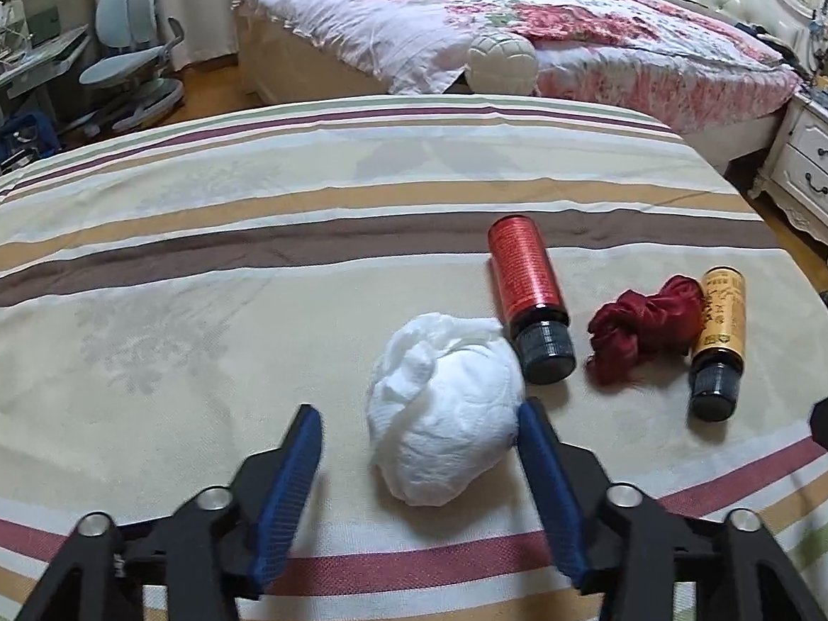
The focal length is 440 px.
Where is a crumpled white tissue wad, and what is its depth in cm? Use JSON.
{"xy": [444, 407], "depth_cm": 10.4}
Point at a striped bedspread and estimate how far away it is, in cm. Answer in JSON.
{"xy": [129, 269], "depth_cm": 18.3}
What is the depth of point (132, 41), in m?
1.54
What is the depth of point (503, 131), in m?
0.28
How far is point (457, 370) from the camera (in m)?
0.11
